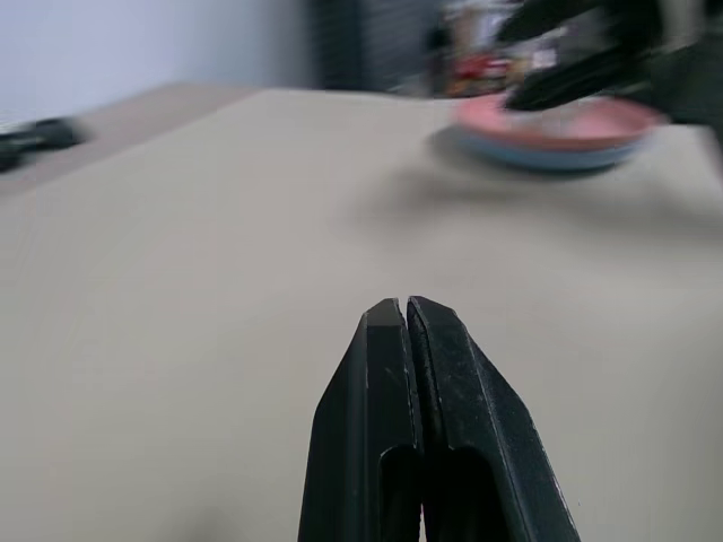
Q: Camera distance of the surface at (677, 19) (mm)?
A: 259
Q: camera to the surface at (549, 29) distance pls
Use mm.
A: 284
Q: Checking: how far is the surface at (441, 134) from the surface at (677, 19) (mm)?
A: 224
